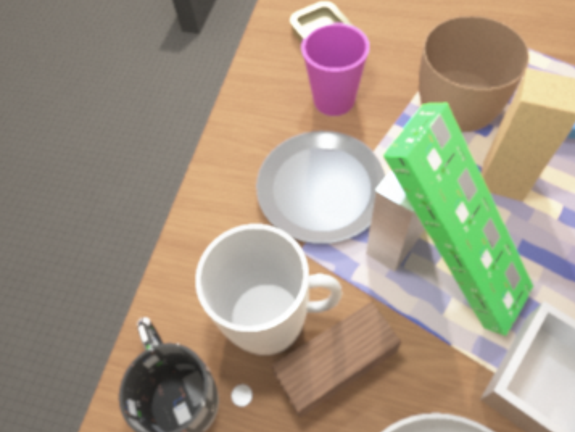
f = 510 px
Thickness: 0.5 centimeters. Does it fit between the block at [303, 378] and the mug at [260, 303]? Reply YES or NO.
YES
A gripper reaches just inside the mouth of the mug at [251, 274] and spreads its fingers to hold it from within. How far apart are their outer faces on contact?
8.4 centimeters
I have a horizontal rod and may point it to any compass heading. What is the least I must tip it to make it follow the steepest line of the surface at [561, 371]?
0 degrees
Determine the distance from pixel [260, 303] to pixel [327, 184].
15.5 centimeters
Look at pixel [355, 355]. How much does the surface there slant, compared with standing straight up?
90 degrees
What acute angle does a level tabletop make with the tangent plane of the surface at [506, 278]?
53 degrees
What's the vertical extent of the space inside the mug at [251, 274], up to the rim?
11.3 centimeters
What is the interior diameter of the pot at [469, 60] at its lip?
11.0 centimeters
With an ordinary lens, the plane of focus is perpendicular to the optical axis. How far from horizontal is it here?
28 degrees
